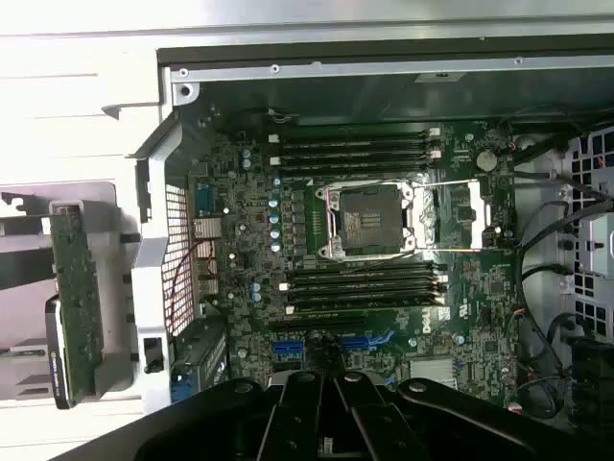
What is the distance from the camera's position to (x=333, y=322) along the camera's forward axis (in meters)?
0.36

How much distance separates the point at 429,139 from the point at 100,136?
316 millimetres

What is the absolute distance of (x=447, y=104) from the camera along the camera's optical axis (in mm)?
302

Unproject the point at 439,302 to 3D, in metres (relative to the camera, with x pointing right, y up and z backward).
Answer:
(0.124, -0.062, -0.348)

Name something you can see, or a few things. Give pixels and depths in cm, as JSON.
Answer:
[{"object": "motherboard", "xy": [241, 239], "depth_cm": 35.7}, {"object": "gpu", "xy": [77, 289], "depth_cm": 31.4}]

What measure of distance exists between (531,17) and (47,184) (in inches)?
19.81

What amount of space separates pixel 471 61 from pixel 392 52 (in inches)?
1.76

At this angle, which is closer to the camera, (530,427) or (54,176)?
(530,427)

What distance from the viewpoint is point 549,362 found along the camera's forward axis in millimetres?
364

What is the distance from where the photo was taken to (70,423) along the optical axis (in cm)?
37.7

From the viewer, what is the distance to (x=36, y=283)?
0.37 metres

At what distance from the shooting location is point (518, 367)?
0.37 m

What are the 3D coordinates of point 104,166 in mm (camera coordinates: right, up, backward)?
(-199, 67, -369)

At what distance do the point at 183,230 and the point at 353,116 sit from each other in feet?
0.57

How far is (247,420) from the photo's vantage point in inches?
3.78

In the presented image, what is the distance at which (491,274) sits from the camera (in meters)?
0.37

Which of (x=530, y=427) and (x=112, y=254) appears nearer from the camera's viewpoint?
(x=530, y=427)
